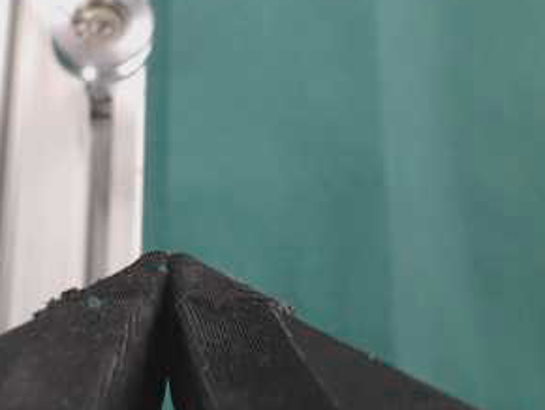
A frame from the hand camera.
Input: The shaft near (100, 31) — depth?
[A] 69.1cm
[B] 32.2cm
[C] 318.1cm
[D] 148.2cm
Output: B
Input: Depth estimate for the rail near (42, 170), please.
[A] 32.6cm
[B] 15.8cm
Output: A
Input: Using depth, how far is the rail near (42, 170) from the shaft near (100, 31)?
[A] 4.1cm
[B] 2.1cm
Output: A
